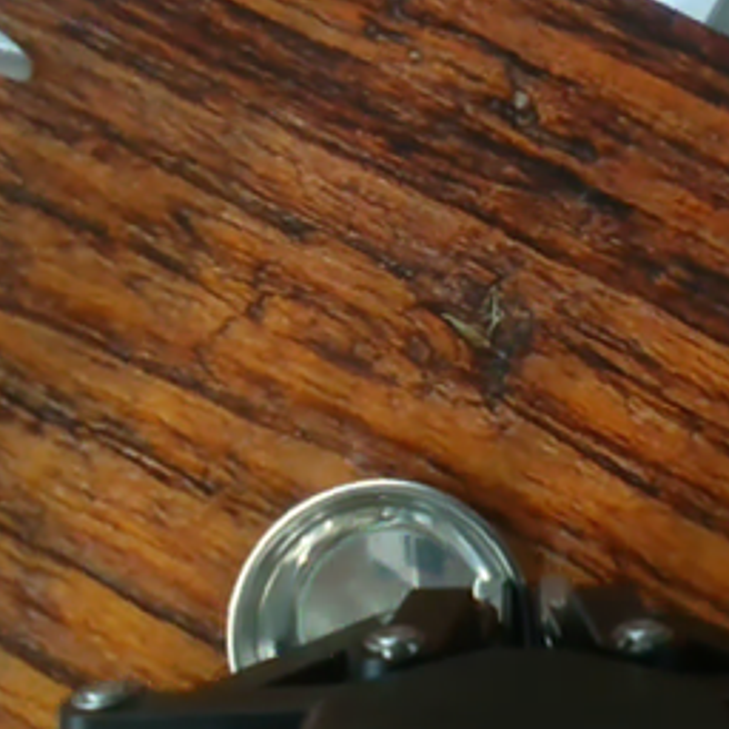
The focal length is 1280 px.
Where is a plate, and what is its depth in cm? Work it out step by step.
Pixel: (351, 582)
Endpoints: (235, 584), (505, 546)
Size in the image = √((505 − 235)² + (584 − 546)²) = 273 px
Physical size ≈ 5.9 cm
Distance = focal length × physical size / size in the image = 1280 × 5.9 / 273 = 27.7 cm
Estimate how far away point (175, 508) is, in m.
0.281
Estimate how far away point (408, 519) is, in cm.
26.9
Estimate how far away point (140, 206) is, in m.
0.280
